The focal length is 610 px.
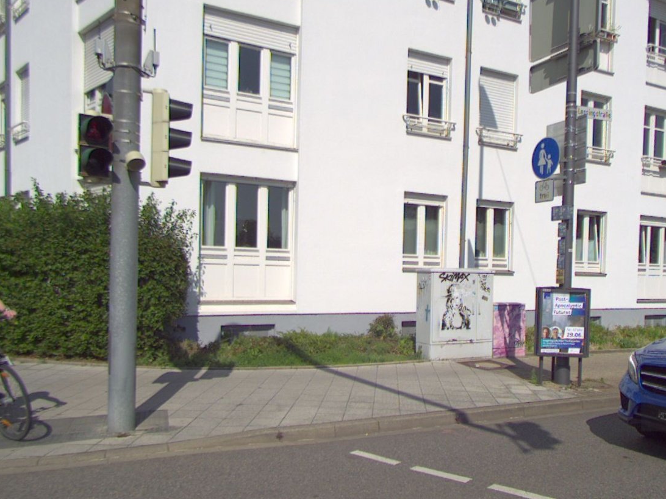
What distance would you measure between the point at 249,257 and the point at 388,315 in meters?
2.84

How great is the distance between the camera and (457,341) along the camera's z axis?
1013cm

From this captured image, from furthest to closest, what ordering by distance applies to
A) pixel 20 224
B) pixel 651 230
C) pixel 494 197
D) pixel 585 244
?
pixel 651 230 > pixel 585 244 > pixel 494 197 > pixel 20 224

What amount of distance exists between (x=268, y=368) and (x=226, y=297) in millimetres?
2539

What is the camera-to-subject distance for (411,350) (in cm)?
1036

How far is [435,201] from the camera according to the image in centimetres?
1293

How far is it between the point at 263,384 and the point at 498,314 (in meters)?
4.77

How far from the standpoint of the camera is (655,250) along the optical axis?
17.6m

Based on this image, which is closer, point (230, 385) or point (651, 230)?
point (230, 385)

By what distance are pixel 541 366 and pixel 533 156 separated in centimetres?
329

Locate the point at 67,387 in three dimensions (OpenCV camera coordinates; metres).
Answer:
(-3.33, 1.67, 7.73)

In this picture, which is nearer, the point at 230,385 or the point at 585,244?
the point at 230,385

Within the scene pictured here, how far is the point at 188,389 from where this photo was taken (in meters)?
7.55

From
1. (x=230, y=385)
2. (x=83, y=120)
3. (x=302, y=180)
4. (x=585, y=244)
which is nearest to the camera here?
(x=83, y=120)

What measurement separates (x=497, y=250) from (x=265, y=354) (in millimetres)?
6770

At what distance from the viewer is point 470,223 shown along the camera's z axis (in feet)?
43.4

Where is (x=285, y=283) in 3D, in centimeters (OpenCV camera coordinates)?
(-90, 62, 1161)

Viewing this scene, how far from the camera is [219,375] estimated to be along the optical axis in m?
8.51

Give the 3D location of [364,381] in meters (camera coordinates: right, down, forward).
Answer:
(0.43, 1.72, 8.11)

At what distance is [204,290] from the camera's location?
10955 millimetres

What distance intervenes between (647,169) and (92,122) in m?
14.8

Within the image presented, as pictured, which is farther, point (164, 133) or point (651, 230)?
point (651, 230)

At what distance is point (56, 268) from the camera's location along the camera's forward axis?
374 inches
